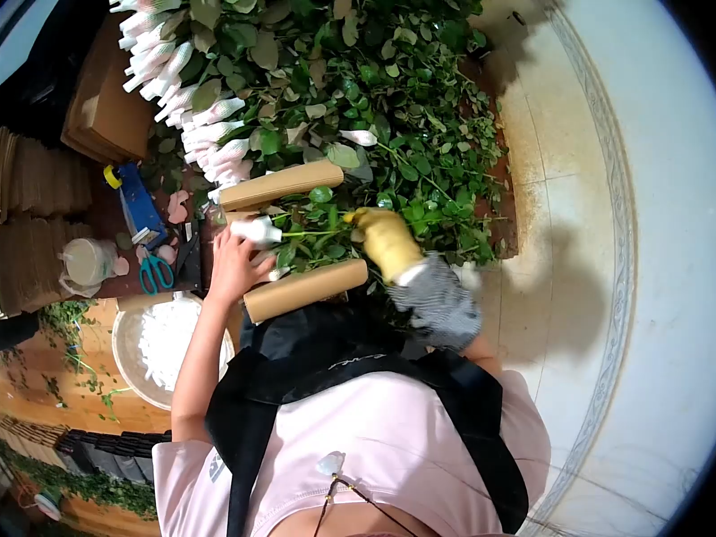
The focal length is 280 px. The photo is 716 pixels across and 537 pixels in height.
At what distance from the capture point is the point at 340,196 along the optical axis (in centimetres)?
55.3

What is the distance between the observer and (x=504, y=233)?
0.919m

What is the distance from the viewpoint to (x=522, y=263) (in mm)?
952

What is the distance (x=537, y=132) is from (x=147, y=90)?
1.147m

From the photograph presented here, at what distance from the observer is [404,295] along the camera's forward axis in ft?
1.350

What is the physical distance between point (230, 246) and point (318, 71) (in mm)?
348

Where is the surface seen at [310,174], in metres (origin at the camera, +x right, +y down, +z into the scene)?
(-0.080, -0.160, 0.444)

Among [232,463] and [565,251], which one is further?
[565,251]

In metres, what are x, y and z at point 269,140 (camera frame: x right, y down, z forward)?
(-0.140, -0.208, 0.396)

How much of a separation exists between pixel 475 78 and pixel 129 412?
2.558 meters

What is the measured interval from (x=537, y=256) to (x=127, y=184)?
1281 millimetres

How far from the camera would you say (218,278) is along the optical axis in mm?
418

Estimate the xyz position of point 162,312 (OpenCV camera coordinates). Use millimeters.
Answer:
(-872, 201, 1001)

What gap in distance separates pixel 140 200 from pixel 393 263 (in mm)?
546

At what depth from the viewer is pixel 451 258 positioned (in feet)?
2.212

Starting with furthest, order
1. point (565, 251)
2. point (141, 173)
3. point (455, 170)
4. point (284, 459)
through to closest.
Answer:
point (565, 251) > point (455, 170) > point (141, 173) > point (284, 459)

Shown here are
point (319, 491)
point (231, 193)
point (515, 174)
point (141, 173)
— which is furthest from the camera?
point (515, 174)

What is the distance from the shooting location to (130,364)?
857 mm

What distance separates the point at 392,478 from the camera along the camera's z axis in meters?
0.166

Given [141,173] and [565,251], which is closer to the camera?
[141,173]

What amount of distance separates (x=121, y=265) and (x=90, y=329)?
1.186m

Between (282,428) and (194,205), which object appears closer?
(282,428)

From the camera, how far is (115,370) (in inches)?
42.21
